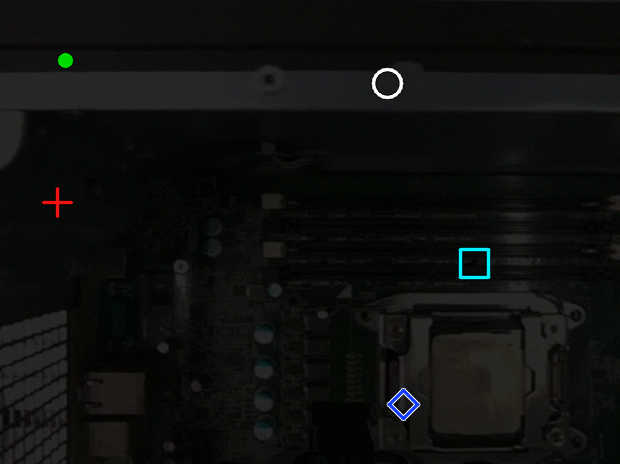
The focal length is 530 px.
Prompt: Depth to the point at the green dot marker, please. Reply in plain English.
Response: Roughly 87 mm.

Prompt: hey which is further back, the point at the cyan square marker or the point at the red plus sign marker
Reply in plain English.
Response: The point at the cyan square marker is deeper.

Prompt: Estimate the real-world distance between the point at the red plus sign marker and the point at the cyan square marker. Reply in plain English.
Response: Around 173 mm, point to point.

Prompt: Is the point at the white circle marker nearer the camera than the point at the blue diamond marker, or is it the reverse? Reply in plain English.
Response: That would be the point at the white circle marker.

